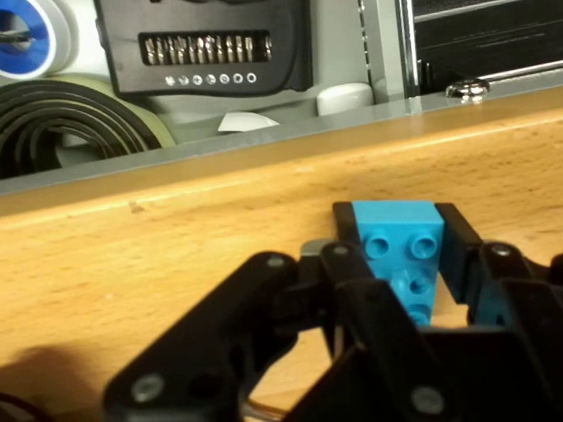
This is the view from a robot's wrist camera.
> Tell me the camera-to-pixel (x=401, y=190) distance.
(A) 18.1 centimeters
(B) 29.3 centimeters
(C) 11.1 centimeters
A
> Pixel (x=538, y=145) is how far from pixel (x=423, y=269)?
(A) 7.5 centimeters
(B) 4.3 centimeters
A
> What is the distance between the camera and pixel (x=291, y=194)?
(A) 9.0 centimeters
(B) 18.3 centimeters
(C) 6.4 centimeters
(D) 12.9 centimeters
B
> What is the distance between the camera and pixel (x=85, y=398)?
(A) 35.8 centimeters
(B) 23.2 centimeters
B
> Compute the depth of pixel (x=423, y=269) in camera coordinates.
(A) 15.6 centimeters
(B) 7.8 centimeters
A
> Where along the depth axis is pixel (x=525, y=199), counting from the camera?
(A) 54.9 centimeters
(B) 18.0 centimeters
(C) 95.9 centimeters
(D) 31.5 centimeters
B
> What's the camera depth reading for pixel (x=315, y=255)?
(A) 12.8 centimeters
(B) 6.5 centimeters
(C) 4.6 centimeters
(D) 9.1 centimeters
A
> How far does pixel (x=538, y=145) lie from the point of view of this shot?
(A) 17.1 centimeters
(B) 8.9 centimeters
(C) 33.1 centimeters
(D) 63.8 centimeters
A
